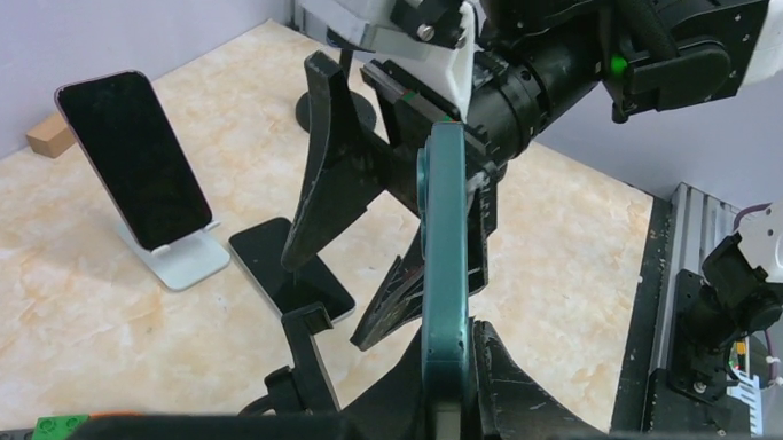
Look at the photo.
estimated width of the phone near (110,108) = 7cm
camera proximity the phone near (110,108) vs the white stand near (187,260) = The phone
